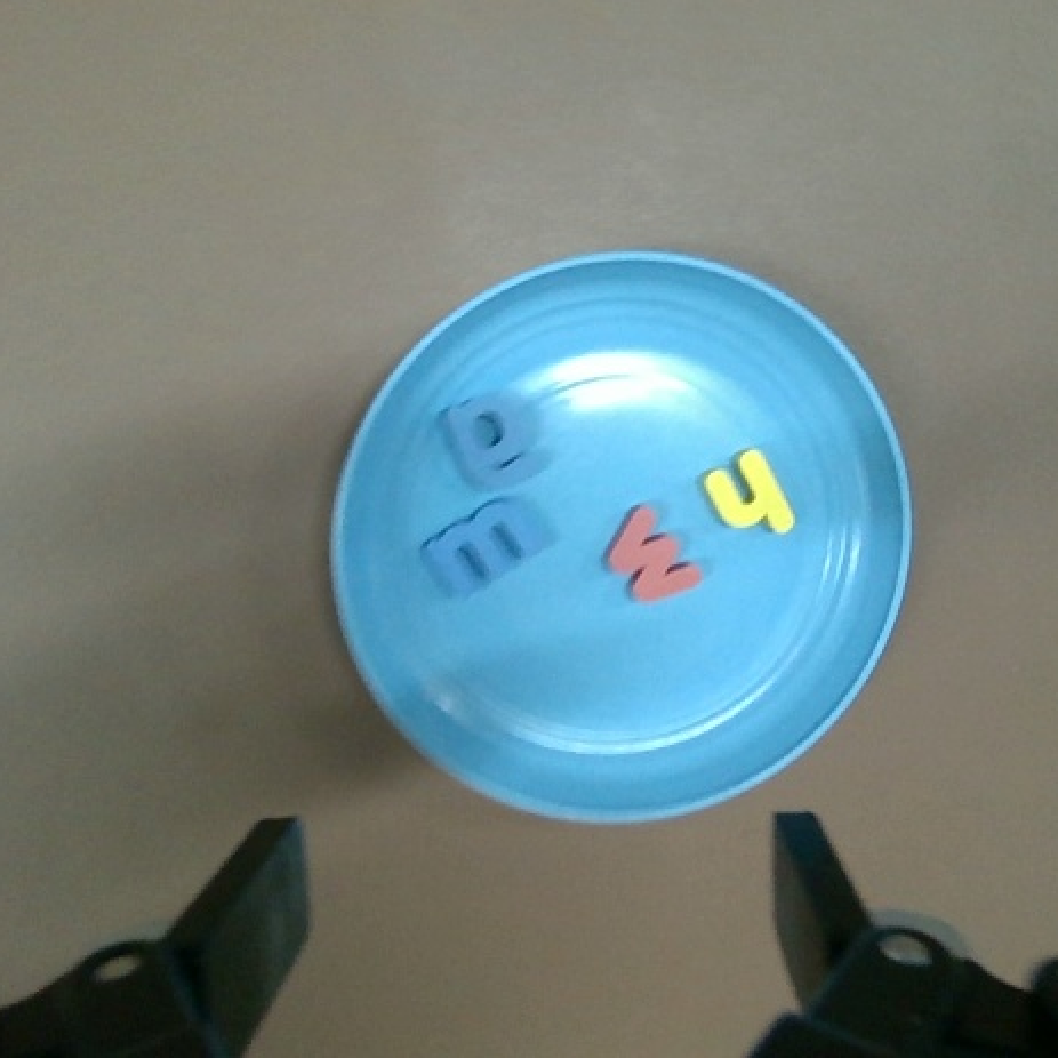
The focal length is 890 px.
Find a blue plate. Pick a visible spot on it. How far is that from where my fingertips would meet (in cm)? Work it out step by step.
Where the fingertips would meet: pixel (540, 835), depth ≈ 16.4 cm
Blue plate: pixel (606, 636), depth ≈ 32.1 cm
Ahead = object depth - fingertip depth = 32.1 - 16.4 = 15.7 cm
Right of the fingertips ≈ 1.4 cm
Down from the fingertips ≈ -1.5 cm
Total distance = sqrt(ahead^2 + right^2 + down^2) = sqrt(15.7^2 + 1.4^2 + (-1.5)^2) = 15.8 cm
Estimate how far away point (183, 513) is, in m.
0.301
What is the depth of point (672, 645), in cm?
32.4
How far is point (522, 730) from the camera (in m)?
0.319
